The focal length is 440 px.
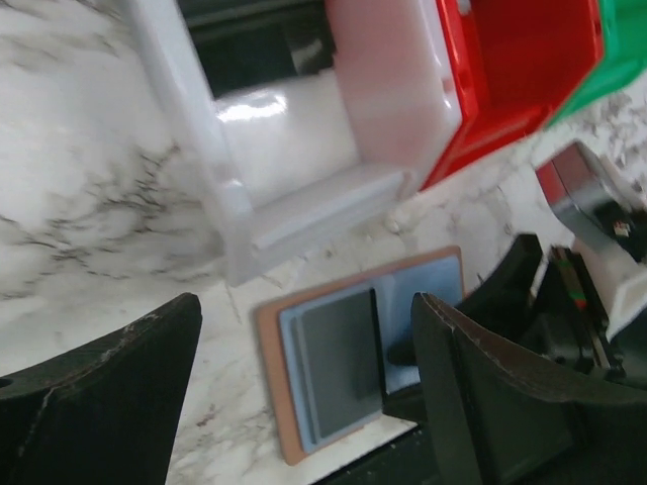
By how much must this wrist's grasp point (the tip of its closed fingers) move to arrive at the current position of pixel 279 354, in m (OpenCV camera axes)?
(-0.020, 0.045, 0.106)

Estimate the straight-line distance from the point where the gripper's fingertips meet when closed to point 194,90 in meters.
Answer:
0.080

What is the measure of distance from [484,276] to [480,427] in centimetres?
27.0

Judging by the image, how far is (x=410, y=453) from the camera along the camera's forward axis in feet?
1.064

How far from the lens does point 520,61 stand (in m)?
0.286

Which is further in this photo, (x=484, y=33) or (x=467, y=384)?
(x=484, y=33)

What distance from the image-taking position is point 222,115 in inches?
8.85

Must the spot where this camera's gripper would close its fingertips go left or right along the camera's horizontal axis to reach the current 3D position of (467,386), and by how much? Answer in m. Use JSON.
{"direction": "right", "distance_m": 0.037}

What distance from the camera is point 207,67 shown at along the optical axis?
0.666ft

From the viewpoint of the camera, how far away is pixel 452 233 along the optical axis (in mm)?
317

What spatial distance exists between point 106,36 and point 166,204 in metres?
0.079

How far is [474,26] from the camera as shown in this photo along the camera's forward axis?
0.300 meters

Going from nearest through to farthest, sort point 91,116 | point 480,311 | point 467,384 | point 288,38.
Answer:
point 467,384, point 91,116, point 288,38, point 480,311

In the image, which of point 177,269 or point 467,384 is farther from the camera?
point 177,269

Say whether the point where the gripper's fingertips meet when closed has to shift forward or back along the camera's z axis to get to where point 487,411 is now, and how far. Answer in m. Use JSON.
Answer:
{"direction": "back", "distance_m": 0.067}

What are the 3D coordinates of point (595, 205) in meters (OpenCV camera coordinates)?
(0.109, -0.015, 0.172)

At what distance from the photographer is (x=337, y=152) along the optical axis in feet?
0.853

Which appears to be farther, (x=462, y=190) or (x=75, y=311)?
(x=462, y=190)

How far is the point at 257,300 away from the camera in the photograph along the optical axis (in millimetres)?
249

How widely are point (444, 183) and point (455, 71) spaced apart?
0.391 feet

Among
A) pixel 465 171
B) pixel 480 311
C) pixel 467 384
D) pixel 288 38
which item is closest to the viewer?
pixel 467 384

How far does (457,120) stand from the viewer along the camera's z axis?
0.665ft

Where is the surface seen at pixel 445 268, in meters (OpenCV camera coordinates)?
(0.086, 0.018, 0.306)

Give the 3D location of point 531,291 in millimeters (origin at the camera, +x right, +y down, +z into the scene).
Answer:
(117, 28, 243)

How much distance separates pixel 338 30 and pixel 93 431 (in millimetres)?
220

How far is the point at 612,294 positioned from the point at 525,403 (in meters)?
0.154

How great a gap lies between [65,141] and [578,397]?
213 mm
